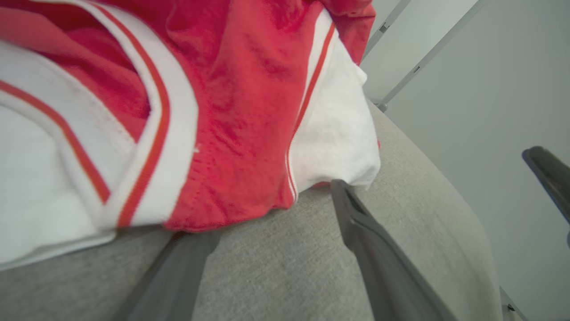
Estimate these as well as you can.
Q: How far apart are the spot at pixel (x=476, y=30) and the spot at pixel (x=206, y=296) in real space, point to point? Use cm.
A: 113.2 cm
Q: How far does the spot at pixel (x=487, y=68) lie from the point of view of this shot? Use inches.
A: 28.7 in
